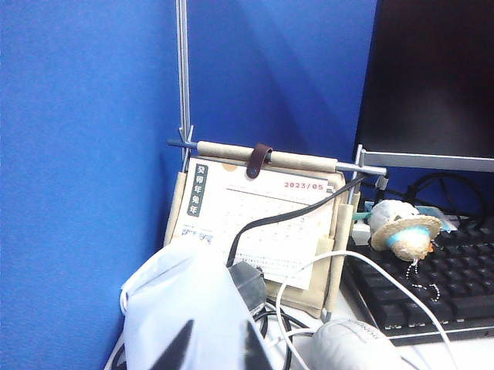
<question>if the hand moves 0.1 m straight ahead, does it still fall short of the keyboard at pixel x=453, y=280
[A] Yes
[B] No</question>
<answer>[A] Yes</answer>
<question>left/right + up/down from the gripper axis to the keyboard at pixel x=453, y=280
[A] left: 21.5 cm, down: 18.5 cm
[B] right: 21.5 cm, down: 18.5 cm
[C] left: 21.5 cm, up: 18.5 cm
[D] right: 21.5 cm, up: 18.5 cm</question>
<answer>[B] right: 21.5 cm, down: 18.5 cm</answer>
